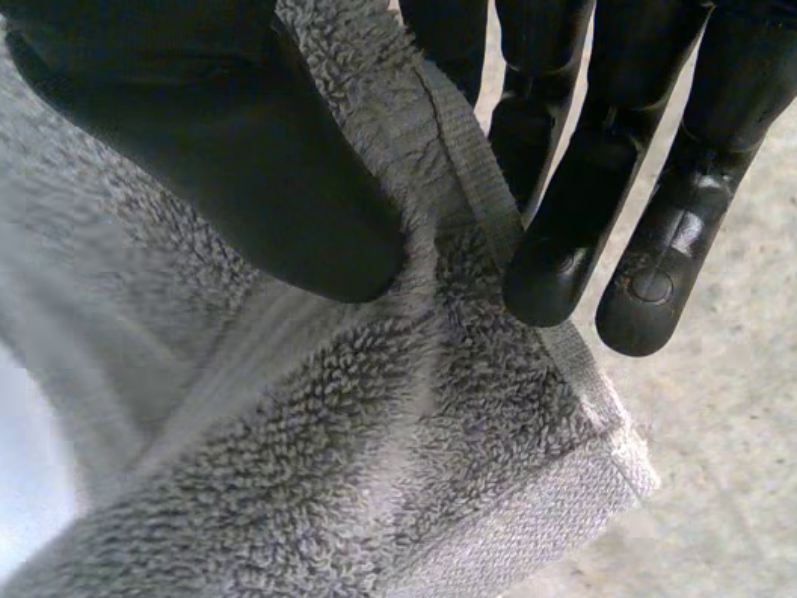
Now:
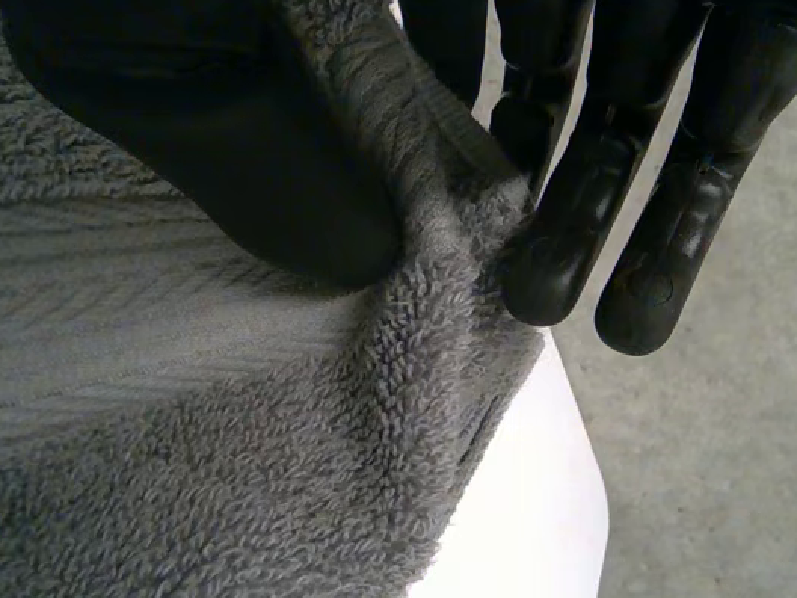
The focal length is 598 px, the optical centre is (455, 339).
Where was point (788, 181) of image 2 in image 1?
[659, 506]
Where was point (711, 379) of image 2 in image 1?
out of view
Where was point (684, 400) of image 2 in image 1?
out of view
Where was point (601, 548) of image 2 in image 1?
out of view
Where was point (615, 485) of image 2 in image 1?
out of view
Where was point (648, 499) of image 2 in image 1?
out of view
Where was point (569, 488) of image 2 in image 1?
out of view
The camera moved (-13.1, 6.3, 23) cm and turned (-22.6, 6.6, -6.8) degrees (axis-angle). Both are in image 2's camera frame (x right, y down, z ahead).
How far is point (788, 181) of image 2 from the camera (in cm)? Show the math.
Match in image 1: (659, 506)
Lens distortion: small
With the camera's turn undone = (659, 506) rotated by (22.6, -6.6, 6.8) degrees = (572, 282)
Shift in x = 572 - 788 = -216 px
Pixels from centre = 572 - 455 = 117 px
Depth = (focal length * move right - pixels from centre * move ahead) / shift = (598 * (-13.1) - 117 * 23) / (-216) = (-7833.8 - 2691) / (-216) = -10524.8 / (-216) = 48.7 cm
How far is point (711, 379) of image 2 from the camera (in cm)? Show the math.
Match in image 1: out of view, so can't triangulate
Depth ≈ 55.3 cm
